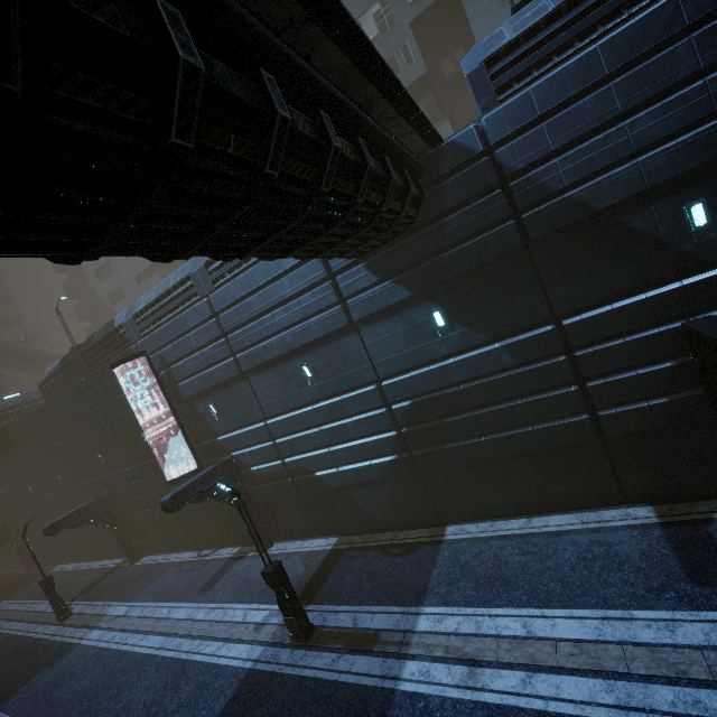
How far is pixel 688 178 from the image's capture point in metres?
8.43

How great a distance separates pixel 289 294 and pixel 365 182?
754 cm

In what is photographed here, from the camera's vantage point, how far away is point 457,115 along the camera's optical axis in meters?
26.2

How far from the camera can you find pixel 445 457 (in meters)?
12.6

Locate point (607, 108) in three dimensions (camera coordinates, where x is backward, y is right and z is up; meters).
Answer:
(-8.55, 5.95, 5.97)

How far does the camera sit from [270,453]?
16203 mm

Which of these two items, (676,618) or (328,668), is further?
(328,668)

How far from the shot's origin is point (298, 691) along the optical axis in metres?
9.34

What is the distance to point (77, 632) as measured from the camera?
17422 millimetres

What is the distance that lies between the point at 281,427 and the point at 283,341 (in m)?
3.89

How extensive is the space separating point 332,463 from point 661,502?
10809 mm

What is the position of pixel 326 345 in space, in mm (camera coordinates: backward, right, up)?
(-13781, -1227, 495)

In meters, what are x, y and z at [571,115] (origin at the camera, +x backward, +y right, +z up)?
(-8.87, 5.28, 6.00)

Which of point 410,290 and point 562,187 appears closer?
point 562,187

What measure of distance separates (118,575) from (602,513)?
26654 mm

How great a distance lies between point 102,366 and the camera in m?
20.0

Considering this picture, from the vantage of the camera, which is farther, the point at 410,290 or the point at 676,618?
the point at 410,290

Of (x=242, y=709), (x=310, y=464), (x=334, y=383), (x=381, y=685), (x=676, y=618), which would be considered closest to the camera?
(x=676, y=618)

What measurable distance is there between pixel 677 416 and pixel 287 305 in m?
12.5

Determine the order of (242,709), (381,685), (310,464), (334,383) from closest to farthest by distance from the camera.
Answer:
(381,685) → (242,709) → (334,383) → (310,464)

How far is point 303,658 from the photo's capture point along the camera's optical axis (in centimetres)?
1032

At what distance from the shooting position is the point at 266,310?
1437 cm

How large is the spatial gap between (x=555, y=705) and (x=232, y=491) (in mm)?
8771
